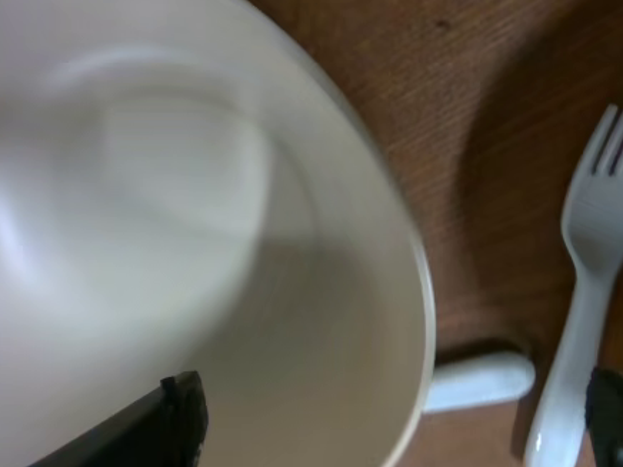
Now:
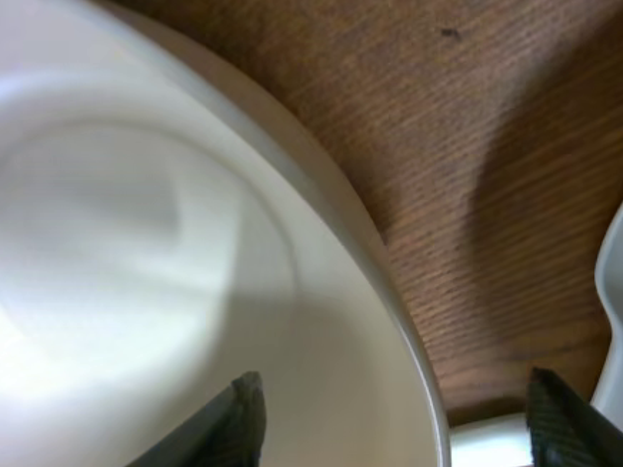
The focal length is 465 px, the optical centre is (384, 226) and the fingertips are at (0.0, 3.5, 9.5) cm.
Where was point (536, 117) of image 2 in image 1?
[511, 92]
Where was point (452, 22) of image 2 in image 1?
[444, 15]
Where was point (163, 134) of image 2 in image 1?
[218, 100]
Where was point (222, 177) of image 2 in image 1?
[258, 138]
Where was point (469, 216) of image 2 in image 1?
[458, 175]
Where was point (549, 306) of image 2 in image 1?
[526, 255]
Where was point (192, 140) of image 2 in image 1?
[240, 104]
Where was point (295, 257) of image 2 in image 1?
[315, 209]
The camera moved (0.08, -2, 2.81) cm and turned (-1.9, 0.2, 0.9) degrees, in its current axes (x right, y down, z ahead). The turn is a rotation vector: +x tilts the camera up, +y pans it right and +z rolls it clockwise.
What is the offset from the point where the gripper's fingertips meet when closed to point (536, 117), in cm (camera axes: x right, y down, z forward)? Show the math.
In image 1: (511, 92)
Lens distortion: small
Corrected for the turn = (511, 92) rotated by (1.9, -0.2, -0.9) degrees = (508, 73)
Disparity in y = 73 - 117 = -44 px
Pixels from centre = 73 - 226 = -153 px
Depth = (focal length × move down - pixels from centre × move ahead) / disparity = (465 × (-2) - (-153) × 2.81) / (-44) = (-930 - (-429.93)) / (-44) = -500.07 / (-44) = 11.4 cm
Right of the camera = (x - centre x) × depth / focal length = (536 - 384) × 11.4 / 465 = 3.7 cm
Down from the camera = (y - centre y) × depth / focal length = (117 - 226) × 11.4 / 465 = -2.7 cm
From the fingertips = (right, down, depth) - fingertips = (3.7, -2.7, 11.4) - (0.0, 3.5, 9.5) = (3.7, -6.2, 1.9) cm
Would closing now pinch that exact spot? no
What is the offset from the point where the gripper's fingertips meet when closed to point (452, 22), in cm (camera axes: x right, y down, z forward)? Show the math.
In image 1: (444, 15)
Lens distortion: small
Corrected for the turn = (444, 15) rotated by (1.9, -0.2, -0.9) degrees = (440, -5)
Disparity in y = -5 - 22 = -27 px
Pixels from centre = -5 - 226 = -231 px
Depth = (focal length × move down - pixels from centre × move ahead) / disparity = (465 × (-2) - (-231) × 2.81) / (-27) = (-930 - (-649.11)) / (-27) = -280.89 / (-27) = 10.4 cm
Right of the camera = (x - centre x) × depth / focal length = (452 - 384) × 10.4 / 465 = 1.5 cm
Down from the camera = (y - centre y) × depth / focal length = (22 - 226) × 10.4 / 465 = -4.6 cm
From the fingertips = (right, down, depth) - fingertips = (1.5, -4.6, 10.4) - (0.0, 3.5, 9.5) = (1.5, -8.1, 0.9) cm
Would closing now pinch that exact spot? no
